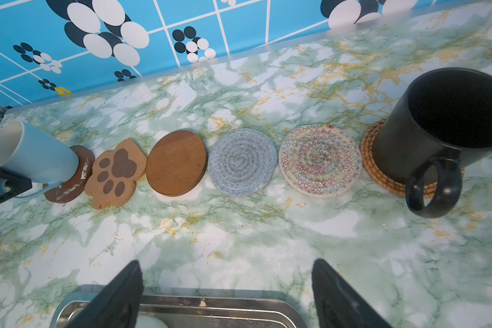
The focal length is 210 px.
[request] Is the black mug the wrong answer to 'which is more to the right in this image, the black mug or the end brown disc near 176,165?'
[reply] no
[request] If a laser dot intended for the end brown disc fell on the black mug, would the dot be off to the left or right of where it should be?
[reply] right
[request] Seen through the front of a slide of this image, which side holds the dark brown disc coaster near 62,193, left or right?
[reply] left
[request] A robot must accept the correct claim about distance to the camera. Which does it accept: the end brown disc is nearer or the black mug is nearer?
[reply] the black mug is nearer
